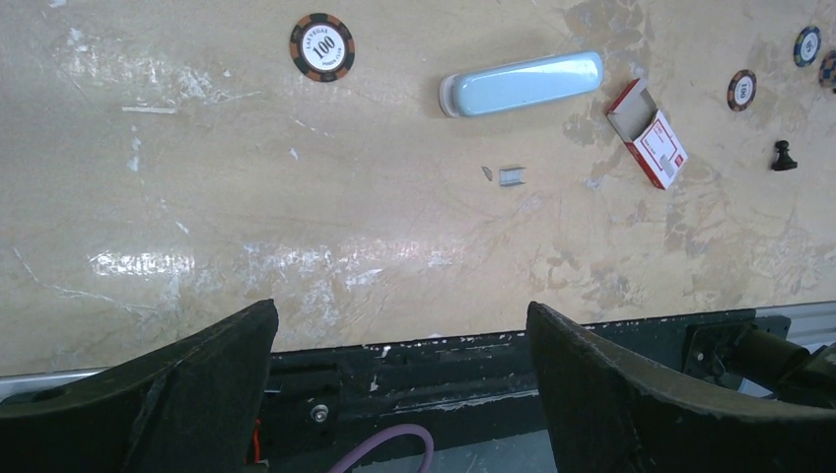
### How far is the small red-and-white box at <634, 113> beyond where the jaws currently end, along the gripper axis? Round it. Use a full sentence.
The gripper's remaining advance to be level with the small red-and-white box at <634, 113> is 25 cm.

### how far left-right is the small red-and-white box at <634, 113> relative to the hand
Round it. Use a full sentence.
Measured left/right from the fingertips, the small red-and-white box at <634, 113> sits 19 cm to the right.

